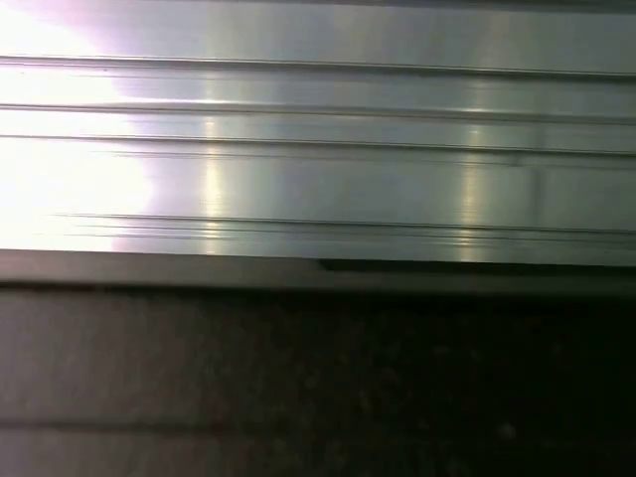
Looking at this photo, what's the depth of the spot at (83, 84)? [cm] I'd say 20.0 cm.
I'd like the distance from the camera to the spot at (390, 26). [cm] Around 19.5 cm.
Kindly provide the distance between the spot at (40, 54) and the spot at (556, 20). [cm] Around 26.1 cm, point to point.
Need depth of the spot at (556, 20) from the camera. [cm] Its depth is about 19.3 cm.
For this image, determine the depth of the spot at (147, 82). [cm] The depth is 19.8 cm.
